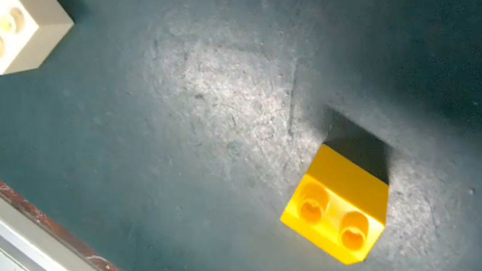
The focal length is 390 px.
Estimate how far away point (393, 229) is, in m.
0.161
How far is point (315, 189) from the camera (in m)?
0.135
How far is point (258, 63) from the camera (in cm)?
16.0
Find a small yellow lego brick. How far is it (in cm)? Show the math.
Position in the image: (338, 203)
Edge pixels: (301, 182), (380, 233)
Size in pixels = sqrt((380 - 301)^2 + (233 - 182)^2) = 94 px
Physical size ≈ 3.1 cm
Distance = focal length * physical size / size in pixels = 390 * 3.1 / 94 = 12.9 cm
